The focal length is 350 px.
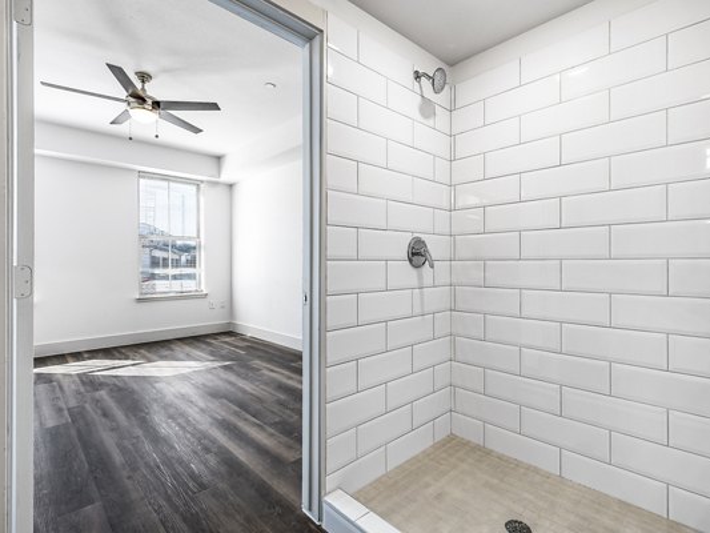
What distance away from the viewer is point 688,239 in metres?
1.17

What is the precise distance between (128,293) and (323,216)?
454 centimetres

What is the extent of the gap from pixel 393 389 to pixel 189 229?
479cm

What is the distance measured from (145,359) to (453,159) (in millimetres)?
4043

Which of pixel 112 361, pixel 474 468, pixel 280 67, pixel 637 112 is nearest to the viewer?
pixel 637 112

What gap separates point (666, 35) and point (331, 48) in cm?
124

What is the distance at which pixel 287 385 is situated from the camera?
3.16m

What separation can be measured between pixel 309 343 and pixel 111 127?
14.0 ft

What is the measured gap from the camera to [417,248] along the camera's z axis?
166cm

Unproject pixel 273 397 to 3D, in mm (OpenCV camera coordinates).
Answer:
(-652, 1066, 2889)

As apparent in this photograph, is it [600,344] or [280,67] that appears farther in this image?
[280,67]

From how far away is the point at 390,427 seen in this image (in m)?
1.58

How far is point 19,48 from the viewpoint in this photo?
2.86 feet

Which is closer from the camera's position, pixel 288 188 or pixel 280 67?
pixel 280 67

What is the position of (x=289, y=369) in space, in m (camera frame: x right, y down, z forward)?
(-0.66, 1.06, 3.64)

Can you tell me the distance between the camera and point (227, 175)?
5.22m

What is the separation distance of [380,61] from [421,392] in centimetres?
156

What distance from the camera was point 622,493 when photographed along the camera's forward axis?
1.31 m

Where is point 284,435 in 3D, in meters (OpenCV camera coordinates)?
(-0.44, 1.07, 2.26)

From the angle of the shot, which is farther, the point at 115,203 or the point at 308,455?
the point at 115,203

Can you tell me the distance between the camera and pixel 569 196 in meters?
1.45

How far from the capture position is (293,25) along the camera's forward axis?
1.31m

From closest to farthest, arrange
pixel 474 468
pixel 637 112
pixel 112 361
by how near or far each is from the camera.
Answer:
pixel 637 112 → pixel 474 468 → pixel 112 361
